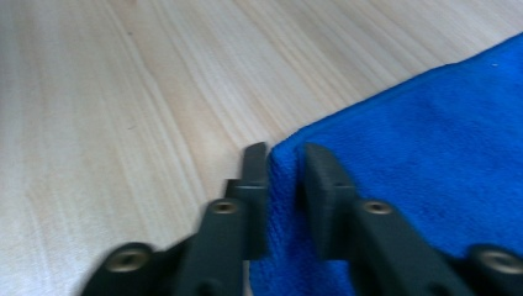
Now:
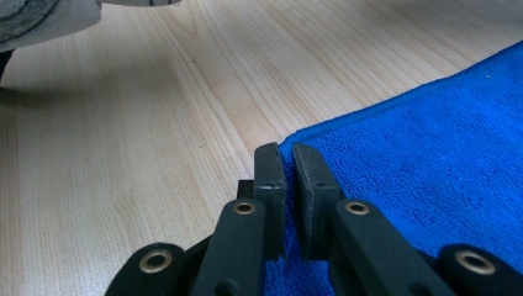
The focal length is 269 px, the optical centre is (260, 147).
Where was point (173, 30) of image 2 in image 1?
out of view
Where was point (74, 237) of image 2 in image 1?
out of view
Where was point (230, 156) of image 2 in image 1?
[160, 138]
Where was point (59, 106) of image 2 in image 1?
out of view
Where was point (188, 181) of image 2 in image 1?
[112, 166]
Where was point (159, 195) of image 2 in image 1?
[79, 181]
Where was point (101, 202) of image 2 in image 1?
[11, 190]
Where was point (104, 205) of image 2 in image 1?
[14, 193]
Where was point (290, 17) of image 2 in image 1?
out of view
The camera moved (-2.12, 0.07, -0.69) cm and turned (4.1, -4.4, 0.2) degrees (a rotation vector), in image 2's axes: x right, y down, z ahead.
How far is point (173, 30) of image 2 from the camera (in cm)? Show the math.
In image 1: out of view, so can't triangulate
Depth by eye ~ 18.9 cm
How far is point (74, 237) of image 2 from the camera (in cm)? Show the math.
In image 1: out of view, so can't triangulate
Depth by eye ~ 11.7 cm
